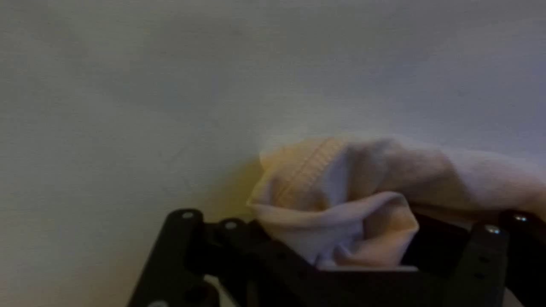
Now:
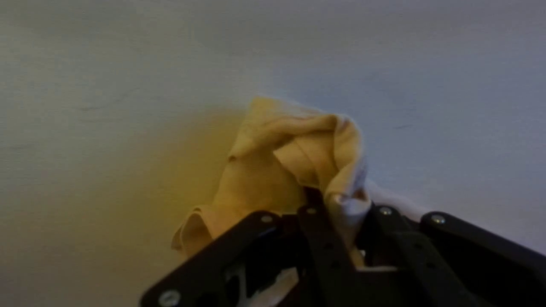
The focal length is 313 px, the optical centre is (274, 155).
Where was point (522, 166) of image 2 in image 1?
out of view
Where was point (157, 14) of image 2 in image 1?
[499, 43]
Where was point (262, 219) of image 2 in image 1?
on the gripper
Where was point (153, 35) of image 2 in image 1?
[489, 72]
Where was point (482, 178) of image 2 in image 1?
out of view
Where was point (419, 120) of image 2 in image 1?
out of view
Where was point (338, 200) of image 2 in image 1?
moved
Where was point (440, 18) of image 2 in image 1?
out of view
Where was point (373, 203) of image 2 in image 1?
on the gripper
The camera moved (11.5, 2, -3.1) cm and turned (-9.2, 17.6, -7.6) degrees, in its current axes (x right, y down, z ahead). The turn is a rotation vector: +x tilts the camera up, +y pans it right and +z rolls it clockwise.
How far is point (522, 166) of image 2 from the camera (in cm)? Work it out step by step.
In image 1: out of view, so can't triangulate
Depth by eye ≈ 26.9 cm
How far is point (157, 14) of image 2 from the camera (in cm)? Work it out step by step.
In image 1: (499, 43)
Lens distortion: small
Without the rotation = (499, 43) rotated by (9.2, -17.6, 7.6) degrees = (399, 28)
Parallax in x = 399 − 157 = 242 px
Pixels from centre = 399 − 274 = 125 px
Depth = (focal length × move right − pixels from centre × move ahead) ÷ parallax = (313 × 11.5 − 125 × (-3.1)) ÷ 242 = (3599.5 − (-387.5)) ÷ 242 = 3987 ÷ 242 = 16.5 cm
